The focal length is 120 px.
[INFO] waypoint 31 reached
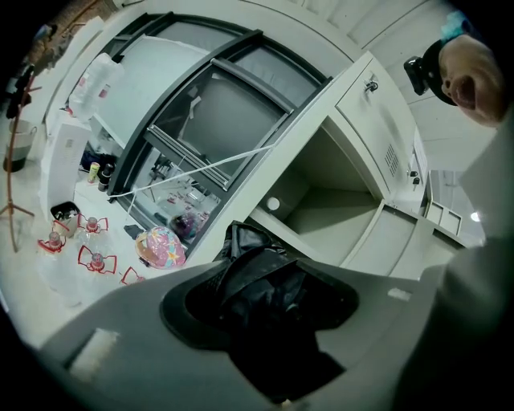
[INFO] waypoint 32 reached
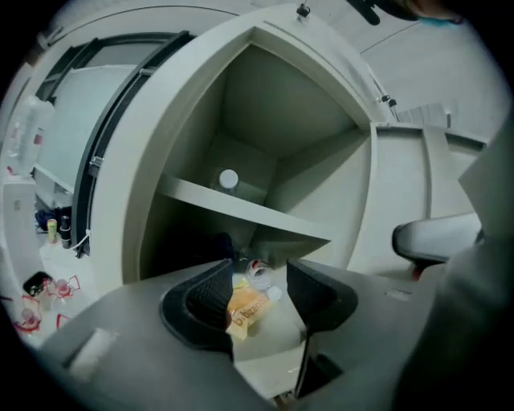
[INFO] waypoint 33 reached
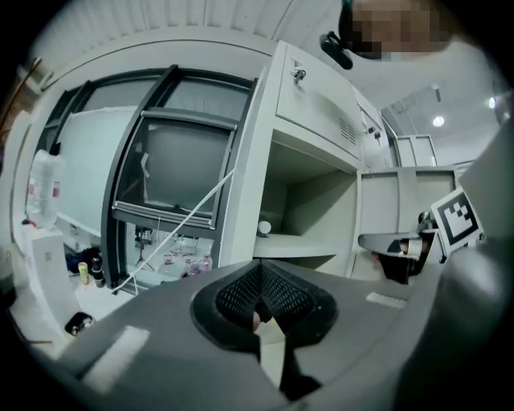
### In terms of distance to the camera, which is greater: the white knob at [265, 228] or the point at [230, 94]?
the point at [230, 94]

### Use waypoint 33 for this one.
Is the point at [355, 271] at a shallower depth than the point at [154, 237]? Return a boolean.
true

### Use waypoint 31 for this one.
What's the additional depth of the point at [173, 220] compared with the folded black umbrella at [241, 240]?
38.1 inches

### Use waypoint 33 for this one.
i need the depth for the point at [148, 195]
35.9 inches

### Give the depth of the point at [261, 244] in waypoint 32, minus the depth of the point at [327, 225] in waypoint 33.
3.0 inches

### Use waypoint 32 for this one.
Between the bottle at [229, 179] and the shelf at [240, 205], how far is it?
3.4 inches

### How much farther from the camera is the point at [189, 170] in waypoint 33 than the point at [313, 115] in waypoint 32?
27.1 inches

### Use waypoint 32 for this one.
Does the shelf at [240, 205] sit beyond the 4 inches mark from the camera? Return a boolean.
true

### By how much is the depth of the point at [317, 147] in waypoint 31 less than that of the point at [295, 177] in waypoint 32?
2.7 inches

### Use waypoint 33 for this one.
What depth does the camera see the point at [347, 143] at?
9.4 inches

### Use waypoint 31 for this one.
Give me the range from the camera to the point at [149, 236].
22.7 inches

